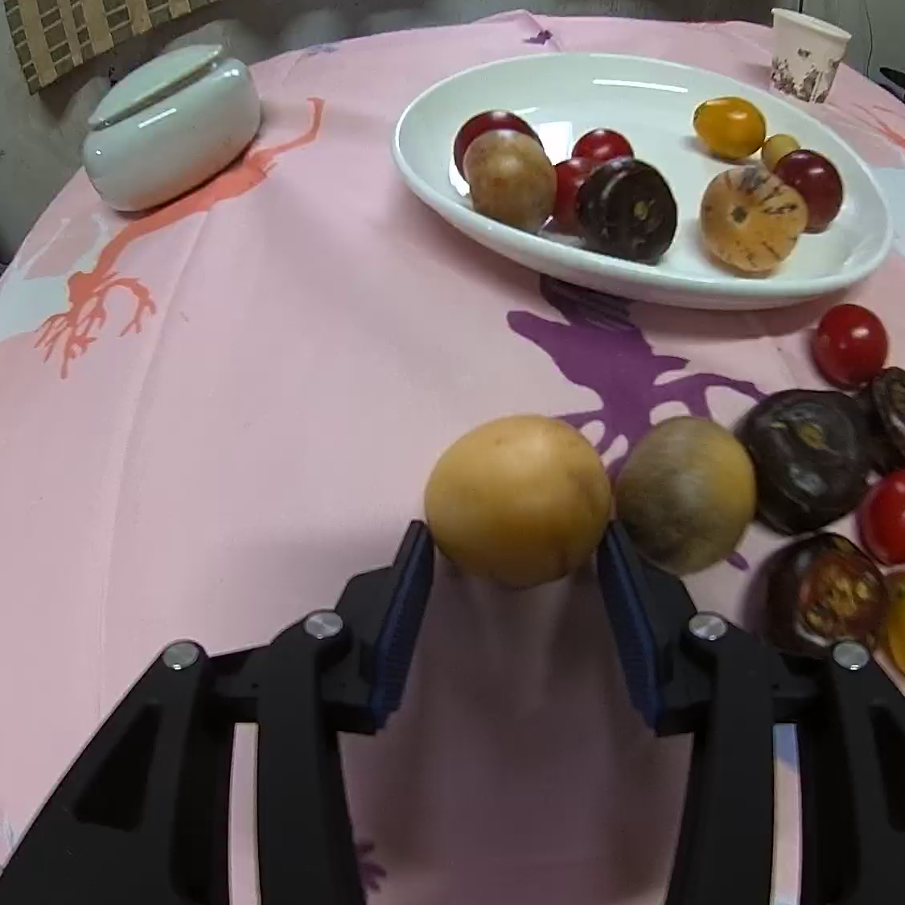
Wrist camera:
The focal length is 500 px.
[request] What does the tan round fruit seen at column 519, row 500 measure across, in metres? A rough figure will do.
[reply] roughly 0.04 m
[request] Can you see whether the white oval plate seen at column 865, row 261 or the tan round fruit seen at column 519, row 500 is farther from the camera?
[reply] The white oval plate lies farther out.
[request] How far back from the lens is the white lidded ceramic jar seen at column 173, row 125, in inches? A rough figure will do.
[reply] It's 8 in away.
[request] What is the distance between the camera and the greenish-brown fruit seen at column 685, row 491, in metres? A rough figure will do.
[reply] The camera is 0.11 m from the greenish-brown fruit seen at column 685, row 491.
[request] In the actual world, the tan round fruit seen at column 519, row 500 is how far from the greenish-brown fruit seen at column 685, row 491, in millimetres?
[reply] Around 39 mm, point to point.
